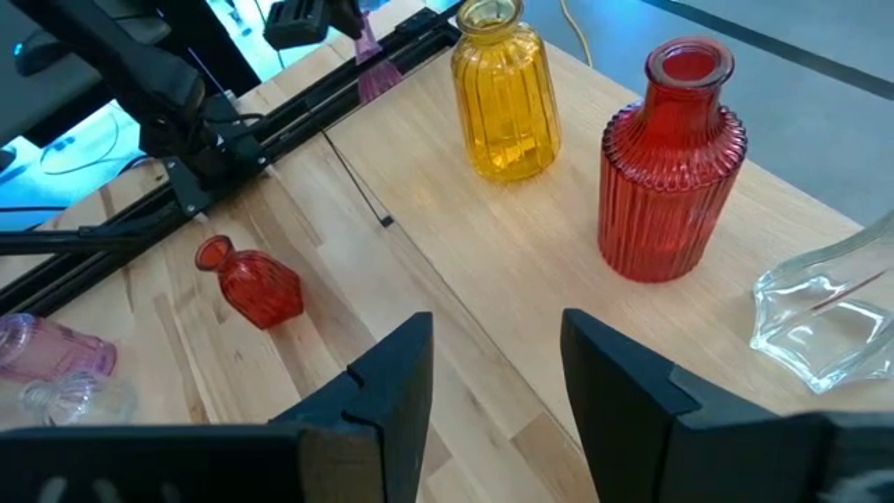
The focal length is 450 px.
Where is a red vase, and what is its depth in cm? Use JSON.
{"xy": [671, 159], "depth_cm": 18.9}
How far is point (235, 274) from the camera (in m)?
0.422
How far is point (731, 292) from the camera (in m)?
0.245
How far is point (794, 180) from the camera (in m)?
1.352
